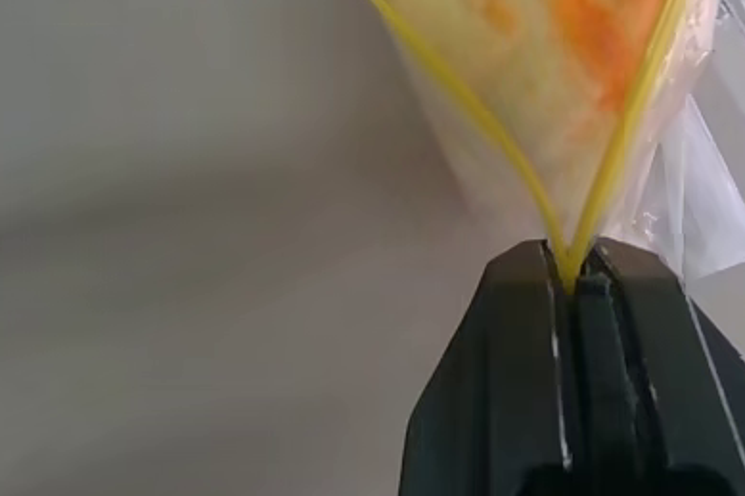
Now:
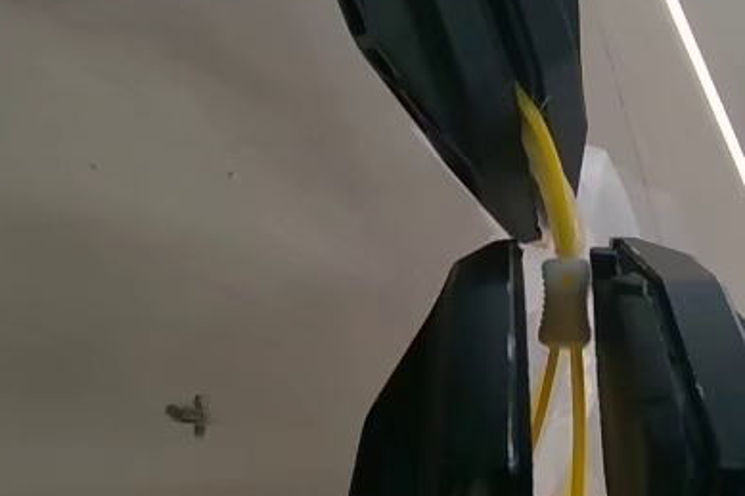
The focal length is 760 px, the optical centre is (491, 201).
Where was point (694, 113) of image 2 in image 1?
out of view
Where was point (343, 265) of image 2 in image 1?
out of view
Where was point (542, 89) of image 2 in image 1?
moved
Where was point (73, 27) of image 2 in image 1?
out of view
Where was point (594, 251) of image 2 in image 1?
on the gripper
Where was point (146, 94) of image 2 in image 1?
out of view
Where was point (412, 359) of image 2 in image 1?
on the gripper
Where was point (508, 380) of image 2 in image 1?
on the gripper
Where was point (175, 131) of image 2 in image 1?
out of view
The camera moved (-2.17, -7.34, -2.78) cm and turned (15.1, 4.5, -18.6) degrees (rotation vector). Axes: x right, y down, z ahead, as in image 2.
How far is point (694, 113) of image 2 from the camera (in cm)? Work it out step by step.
Same point in image 1: out of view, so can't triangulate
Depth ≈ 42.3 cm
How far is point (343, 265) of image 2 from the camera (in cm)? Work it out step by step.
Same point in image 1: out of view, so can't triangulate
Depth ≈ 18.4 cm
